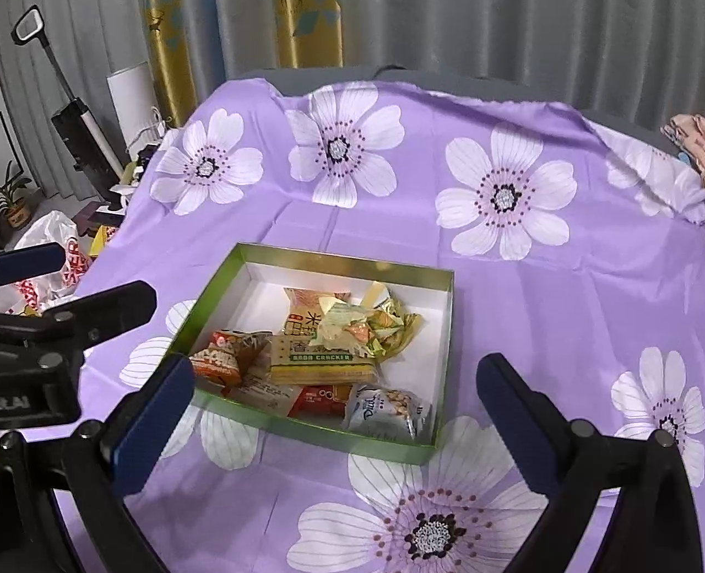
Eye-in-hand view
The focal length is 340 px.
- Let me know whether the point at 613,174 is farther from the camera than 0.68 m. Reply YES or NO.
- NO
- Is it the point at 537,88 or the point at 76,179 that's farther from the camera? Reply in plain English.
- The point at 76,179, it's more distant.
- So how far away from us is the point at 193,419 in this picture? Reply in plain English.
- Approximately 0.320 m.
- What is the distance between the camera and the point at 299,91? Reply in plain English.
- Close to 0.516 m.
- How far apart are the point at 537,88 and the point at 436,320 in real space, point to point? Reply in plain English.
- roughly 0.798 m
